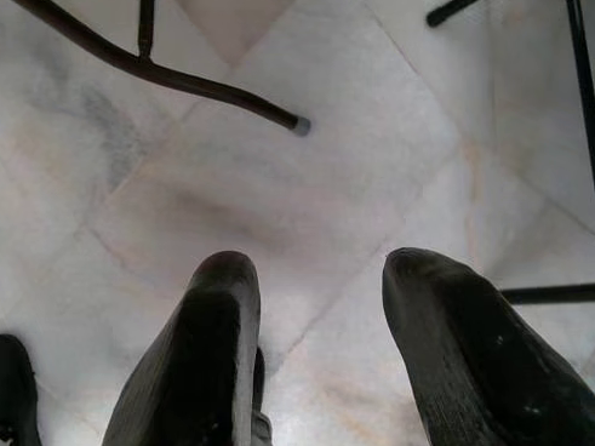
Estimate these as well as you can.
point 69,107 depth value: 67.1 cm
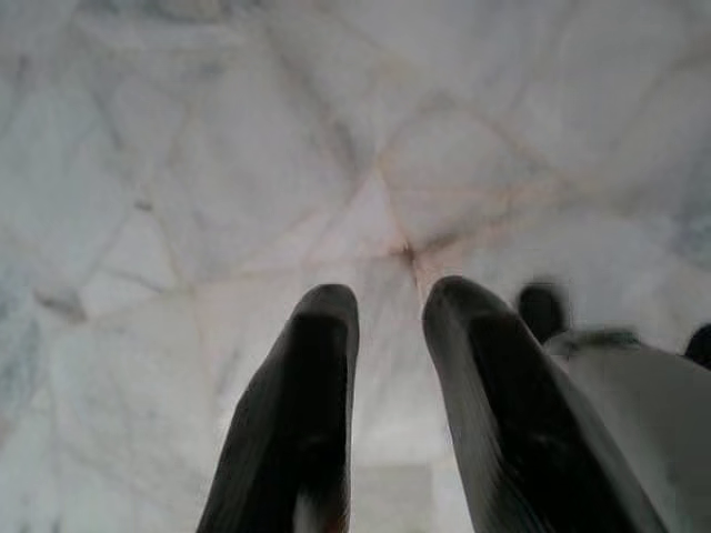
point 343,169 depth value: 69.2 cm
